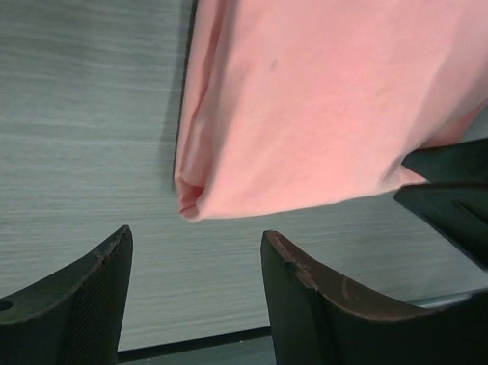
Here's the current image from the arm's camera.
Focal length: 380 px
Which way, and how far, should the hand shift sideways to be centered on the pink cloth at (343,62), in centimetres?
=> 8.1 centimetres right
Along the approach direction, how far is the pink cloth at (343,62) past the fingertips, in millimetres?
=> 108 millimetres
